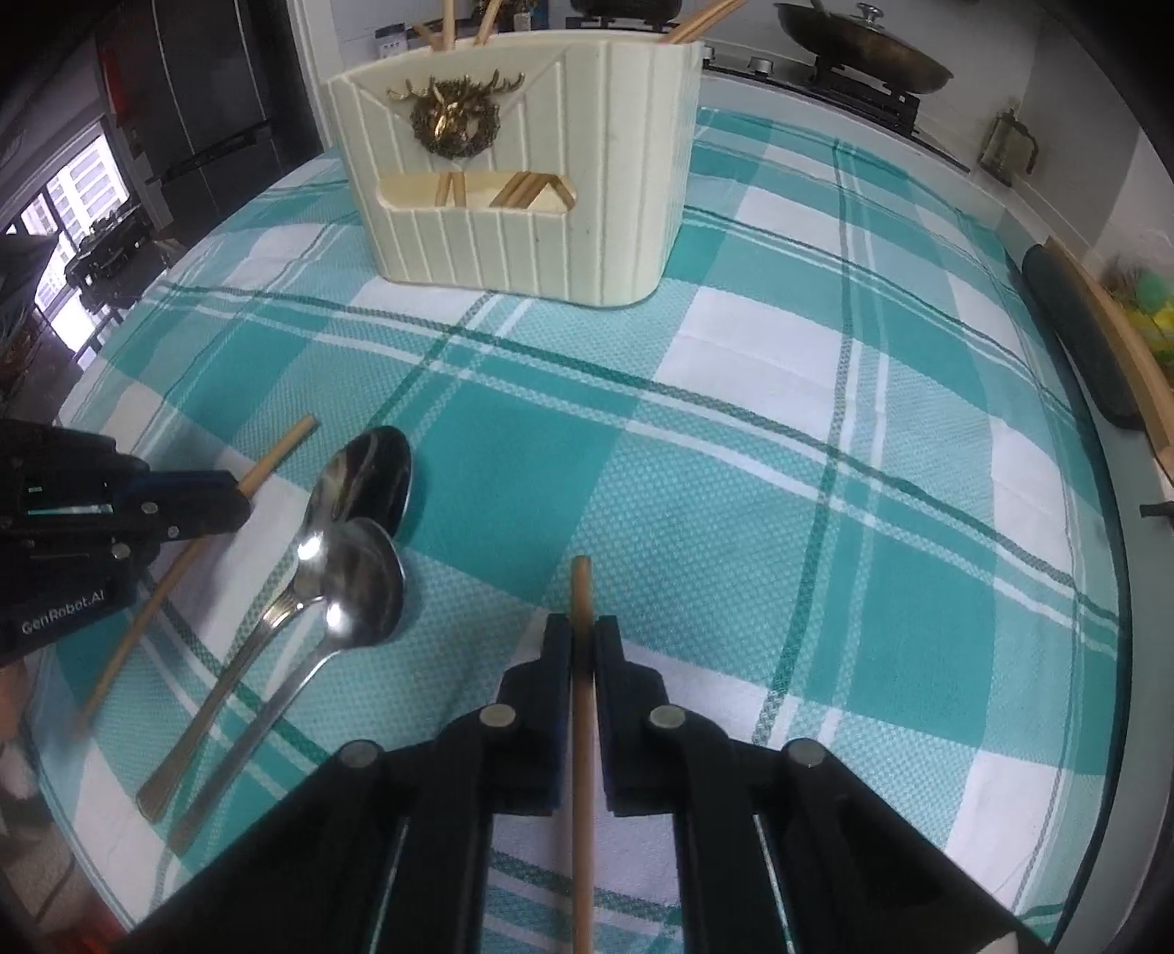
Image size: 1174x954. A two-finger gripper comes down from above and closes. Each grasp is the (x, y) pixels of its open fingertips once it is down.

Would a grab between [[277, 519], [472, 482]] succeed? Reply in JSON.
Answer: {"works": true}

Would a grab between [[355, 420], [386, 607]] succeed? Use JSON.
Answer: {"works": false, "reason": "finger_hits_object"}

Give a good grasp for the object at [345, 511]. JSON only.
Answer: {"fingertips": [[280, 548], [453, 534]]}

